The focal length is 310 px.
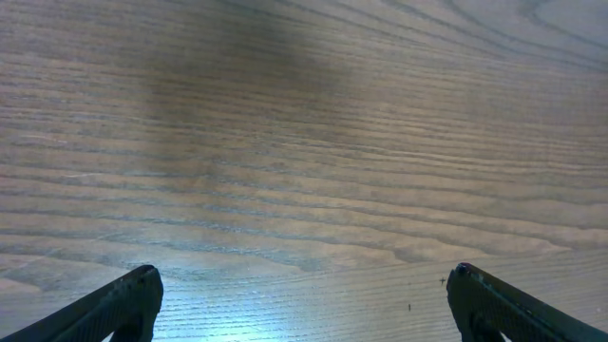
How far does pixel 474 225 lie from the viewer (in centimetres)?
28.3

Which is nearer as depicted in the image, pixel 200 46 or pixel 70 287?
pixel 70 287

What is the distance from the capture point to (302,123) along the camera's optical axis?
24.0 cm

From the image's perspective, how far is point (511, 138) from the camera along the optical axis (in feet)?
0.99

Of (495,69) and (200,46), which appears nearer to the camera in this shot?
(200,46)

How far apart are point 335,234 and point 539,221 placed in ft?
0.72

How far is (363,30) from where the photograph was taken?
26.0 cm

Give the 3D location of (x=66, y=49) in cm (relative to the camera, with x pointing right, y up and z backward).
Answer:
(-15.4, 7.8, -19.6)

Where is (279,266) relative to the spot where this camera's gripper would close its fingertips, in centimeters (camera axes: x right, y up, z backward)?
(-1.9, -3.6, -13.3)

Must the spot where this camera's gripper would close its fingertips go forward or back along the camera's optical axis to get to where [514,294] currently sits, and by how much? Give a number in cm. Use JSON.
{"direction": "back", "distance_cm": 2.1}

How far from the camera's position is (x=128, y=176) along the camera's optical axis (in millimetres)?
202

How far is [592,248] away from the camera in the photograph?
1.073 ft

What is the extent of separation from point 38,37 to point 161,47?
0.07 meters

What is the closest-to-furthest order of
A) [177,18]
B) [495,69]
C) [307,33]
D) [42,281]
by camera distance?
[42,281], [177,18], [307,33], [495,69]

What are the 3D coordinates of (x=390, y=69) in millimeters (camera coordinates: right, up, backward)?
(73, 88, -266)

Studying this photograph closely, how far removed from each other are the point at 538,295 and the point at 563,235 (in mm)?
70

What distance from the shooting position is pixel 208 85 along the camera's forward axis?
22.0cm

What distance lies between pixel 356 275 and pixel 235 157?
0.13 metres

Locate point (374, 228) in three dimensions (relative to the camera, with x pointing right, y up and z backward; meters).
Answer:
(0.056, -0.046, -0.253)

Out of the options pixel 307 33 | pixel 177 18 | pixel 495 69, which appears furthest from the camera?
pixel 495 69

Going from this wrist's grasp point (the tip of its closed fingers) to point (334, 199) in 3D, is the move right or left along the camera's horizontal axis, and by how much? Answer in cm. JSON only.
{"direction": "right", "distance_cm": 2.3}

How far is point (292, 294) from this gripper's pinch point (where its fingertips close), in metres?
0.15

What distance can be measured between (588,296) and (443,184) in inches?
8.49

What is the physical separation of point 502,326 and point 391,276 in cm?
19.4

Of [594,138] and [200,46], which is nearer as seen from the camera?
[200,46]

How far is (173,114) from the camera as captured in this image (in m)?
0.21

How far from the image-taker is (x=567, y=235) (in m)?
0.32
